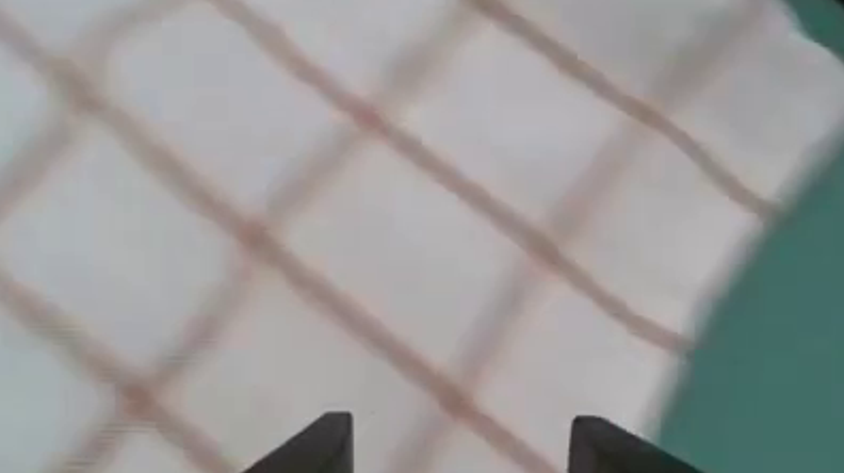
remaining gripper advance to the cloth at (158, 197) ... 11 cm
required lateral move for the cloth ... left
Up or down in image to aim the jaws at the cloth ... up
